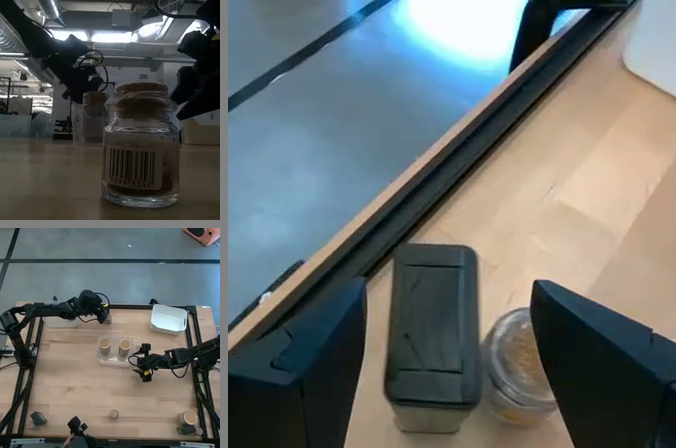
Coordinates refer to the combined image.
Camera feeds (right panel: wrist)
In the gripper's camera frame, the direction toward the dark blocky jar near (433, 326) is down.
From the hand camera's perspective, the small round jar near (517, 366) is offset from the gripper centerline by 5.0 centimeters down.
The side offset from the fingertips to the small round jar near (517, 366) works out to 3.5 centimeters to the right.
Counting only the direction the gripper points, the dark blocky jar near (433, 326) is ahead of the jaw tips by 1.9 centimeters.
